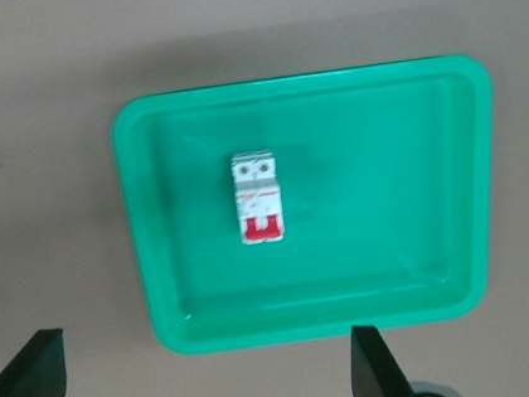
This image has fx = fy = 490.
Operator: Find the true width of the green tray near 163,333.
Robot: In reality, the green tray near 163,333 is 334mm wide.
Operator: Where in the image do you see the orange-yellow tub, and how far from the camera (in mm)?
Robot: This photo doesn't show any orange-yellow tub.
